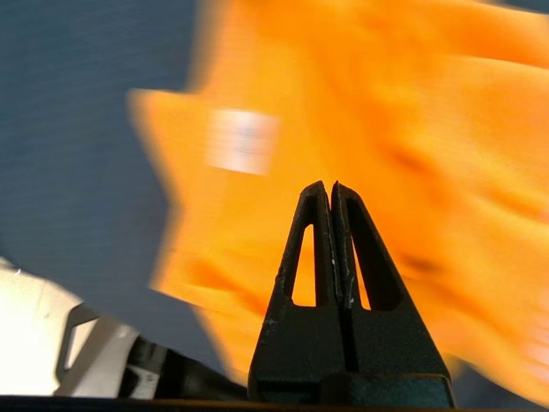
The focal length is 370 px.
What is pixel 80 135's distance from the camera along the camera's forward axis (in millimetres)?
227

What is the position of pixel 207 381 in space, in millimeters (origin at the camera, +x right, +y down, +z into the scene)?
(-119, 314, 663)

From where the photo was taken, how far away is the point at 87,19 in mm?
218

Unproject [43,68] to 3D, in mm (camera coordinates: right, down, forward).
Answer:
(-137, -82, 227)

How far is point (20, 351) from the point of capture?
1.022 metres

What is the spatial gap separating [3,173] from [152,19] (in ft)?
0.447

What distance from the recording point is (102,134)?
224mm

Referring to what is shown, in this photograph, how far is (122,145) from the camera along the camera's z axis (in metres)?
0.224

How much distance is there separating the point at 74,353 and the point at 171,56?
683 mm

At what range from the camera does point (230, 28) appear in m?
0.200

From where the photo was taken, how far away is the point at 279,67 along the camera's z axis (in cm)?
20.1

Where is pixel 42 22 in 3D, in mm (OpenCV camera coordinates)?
(-136, -108, 224)

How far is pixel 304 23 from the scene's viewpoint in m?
0.193

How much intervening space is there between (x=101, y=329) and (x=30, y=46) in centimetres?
54.9

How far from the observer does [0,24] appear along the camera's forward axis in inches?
9.04
